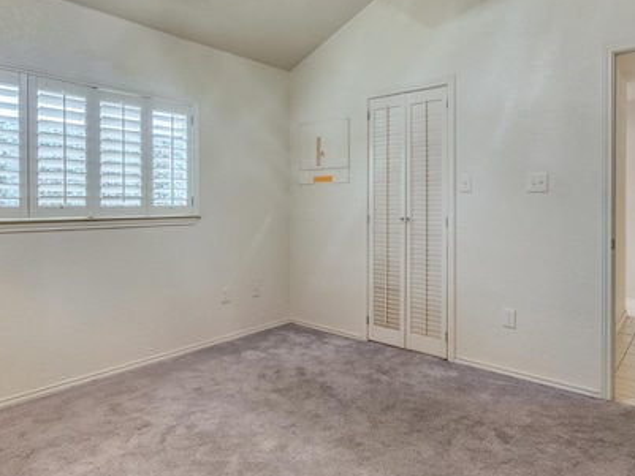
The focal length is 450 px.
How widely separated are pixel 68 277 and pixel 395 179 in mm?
2394

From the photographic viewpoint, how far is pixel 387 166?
11.9 ft

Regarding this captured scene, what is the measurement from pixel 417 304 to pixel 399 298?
0.53ft

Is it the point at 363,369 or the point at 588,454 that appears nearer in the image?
the point at 588,454

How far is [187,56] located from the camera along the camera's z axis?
11.5ft

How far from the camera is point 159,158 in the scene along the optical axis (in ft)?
11.2

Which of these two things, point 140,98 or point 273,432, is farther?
point 140,98

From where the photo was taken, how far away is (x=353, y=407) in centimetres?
266

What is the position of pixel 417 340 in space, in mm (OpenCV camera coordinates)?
(785, 791, 3559)

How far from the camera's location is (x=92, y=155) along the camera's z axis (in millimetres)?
3042

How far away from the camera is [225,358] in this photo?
351 cm

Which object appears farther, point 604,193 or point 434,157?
point 434,157

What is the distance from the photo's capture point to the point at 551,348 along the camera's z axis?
287 centimetres

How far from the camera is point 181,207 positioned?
3.57m

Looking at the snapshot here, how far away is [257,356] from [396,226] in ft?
4.81

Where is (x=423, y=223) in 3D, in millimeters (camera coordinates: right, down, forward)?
(818, -115, 3427)

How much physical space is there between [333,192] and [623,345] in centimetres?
273

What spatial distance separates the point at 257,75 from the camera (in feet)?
13.2

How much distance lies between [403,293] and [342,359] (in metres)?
0.70

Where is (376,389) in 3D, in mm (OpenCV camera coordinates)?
(375, 943, 2903)

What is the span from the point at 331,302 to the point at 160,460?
217 cm

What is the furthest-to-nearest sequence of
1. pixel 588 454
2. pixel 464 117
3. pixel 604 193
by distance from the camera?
pixel 464 117, pixel 604 193, pixel 588 454

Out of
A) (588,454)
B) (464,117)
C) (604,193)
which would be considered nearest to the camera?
(588,454)
